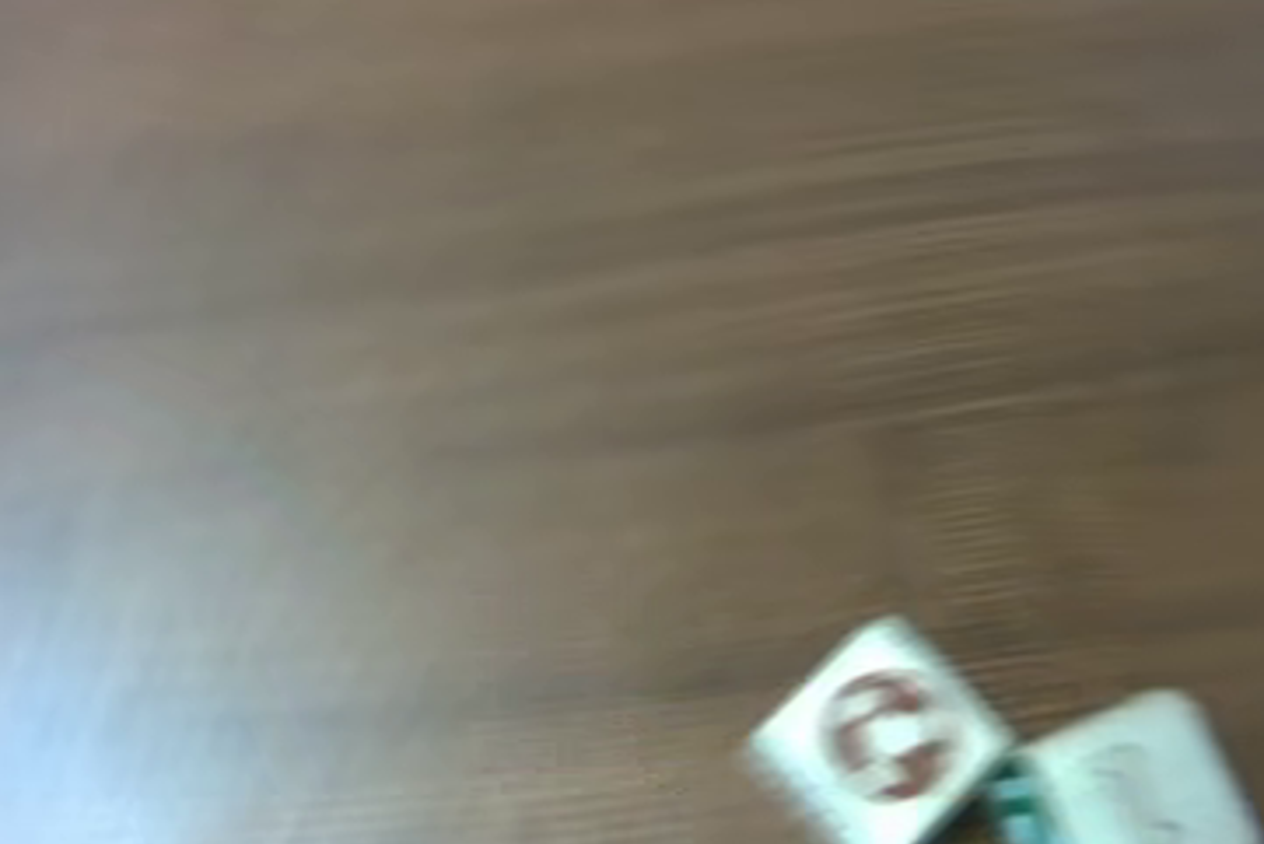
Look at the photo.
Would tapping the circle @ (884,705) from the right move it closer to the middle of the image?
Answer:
yes
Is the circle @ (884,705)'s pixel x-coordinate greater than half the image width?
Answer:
yes
